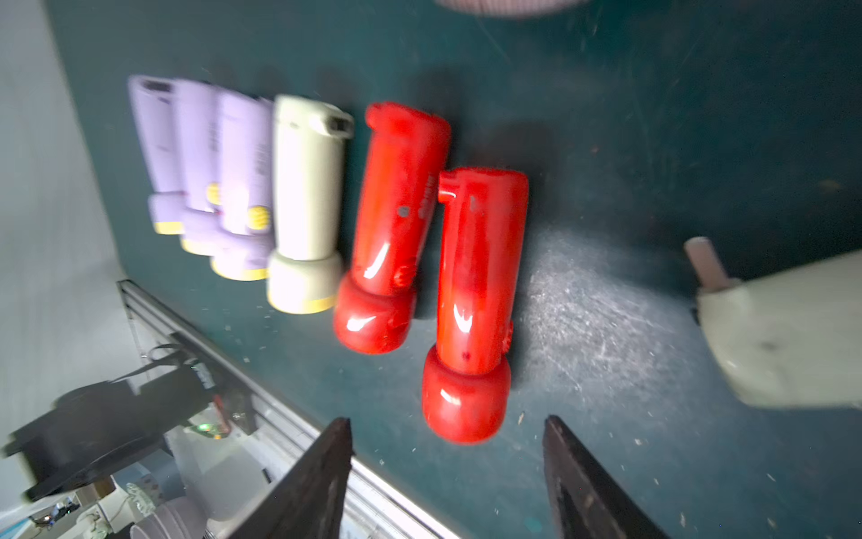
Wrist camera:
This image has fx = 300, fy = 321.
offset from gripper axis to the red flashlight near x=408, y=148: 1.6cm to the left and 6.9cm up.
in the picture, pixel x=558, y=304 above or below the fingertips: Above.
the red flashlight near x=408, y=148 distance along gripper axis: 8.2cm.
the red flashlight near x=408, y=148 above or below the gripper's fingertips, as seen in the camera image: Above.
